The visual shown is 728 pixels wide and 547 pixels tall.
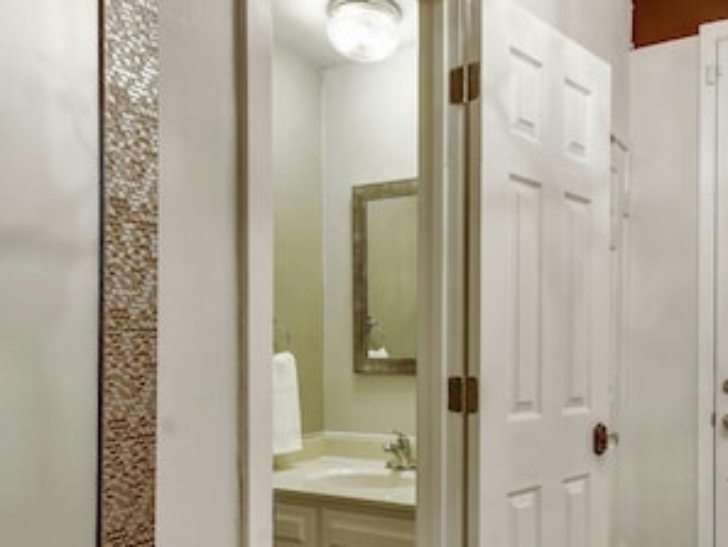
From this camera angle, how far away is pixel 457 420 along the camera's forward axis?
1.73 metres

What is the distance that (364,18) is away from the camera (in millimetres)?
2635

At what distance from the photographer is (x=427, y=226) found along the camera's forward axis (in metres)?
1.79

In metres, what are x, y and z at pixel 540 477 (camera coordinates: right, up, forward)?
(0.48, -0.55, 1.83)

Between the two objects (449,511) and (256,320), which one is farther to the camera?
(449,511)

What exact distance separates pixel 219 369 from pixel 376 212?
6.00 ft

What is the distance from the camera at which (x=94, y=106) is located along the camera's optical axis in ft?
3.23

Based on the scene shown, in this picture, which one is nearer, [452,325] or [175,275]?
[175,275]

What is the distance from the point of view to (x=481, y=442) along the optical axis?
1.67m

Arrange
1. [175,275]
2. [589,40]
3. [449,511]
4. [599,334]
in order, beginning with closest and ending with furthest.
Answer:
[175,275], [449,511], [599,334], [589,40]

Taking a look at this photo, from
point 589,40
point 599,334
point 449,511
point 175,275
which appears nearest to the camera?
point 175,275

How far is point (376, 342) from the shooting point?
2.86 metres

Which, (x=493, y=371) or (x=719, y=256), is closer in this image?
(x=493, y=371)

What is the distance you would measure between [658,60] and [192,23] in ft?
8.04

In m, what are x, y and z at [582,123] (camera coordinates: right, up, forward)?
(0.66, 0.45, 2.10)

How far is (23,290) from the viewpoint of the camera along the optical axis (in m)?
0.91

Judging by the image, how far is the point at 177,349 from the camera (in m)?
1.09

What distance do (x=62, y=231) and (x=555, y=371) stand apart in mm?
1352

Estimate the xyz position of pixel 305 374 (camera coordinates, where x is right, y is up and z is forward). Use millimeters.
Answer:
(-219, -413, 2931)

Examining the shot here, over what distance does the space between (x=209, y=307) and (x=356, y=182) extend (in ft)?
6.29

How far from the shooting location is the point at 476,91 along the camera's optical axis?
1764mm

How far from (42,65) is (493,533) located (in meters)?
1.35

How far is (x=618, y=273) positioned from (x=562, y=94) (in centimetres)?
111
